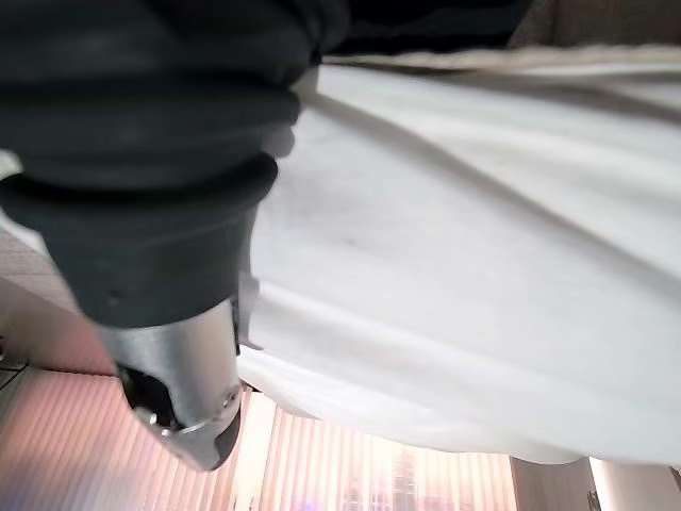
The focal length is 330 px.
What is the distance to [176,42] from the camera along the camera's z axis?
10.6 cm

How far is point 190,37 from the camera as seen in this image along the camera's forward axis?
0.352 feet

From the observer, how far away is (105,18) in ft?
0.321
